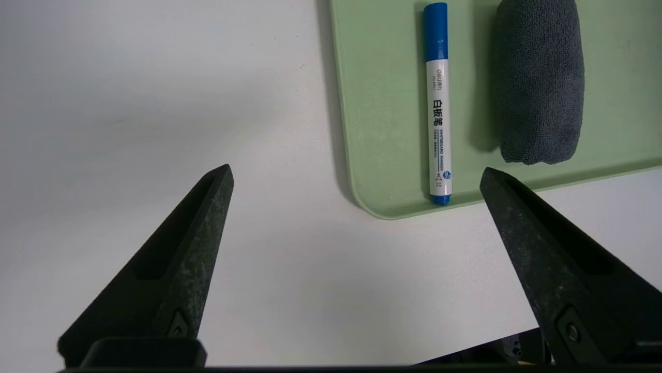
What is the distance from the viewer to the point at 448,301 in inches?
11.47

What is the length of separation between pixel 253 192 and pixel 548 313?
0.19 m

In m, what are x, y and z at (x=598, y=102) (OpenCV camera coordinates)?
(0.238, -0.076, 0.293)

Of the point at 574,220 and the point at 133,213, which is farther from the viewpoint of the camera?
the point at 574,220

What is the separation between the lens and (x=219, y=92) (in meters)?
0.22

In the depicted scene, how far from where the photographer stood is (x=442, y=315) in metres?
0.29

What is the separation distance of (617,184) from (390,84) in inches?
9.89

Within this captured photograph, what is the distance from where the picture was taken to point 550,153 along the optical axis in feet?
0.77

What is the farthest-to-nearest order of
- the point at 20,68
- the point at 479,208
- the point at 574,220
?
the point at 574,220, the point at 479,208, the point at 20,68

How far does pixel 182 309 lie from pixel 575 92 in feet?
0.88

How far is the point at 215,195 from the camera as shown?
4.07 inches

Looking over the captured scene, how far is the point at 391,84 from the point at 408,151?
2.03 inches

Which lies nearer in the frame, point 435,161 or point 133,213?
point 133,213

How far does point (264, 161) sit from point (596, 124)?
0.29m

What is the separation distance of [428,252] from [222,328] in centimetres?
17.3

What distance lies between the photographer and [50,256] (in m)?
0.21

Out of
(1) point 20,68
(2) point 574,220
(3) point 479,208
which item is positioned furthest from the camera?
(2) point 574,220

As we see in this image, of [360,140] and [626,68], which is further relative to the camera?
[626,68]

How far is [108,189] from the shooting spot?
0.21 metres

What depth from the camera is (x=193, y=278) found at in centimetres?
8.5

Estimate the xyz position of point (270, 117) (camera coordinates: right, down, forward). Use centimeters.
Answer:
(-4.1, -4.9, 23.2)

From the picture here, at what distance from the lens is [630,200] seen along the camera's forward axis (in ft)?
1.06

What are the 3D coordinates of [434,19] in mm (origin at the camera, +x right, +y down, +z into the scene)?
(73, -118, 232)
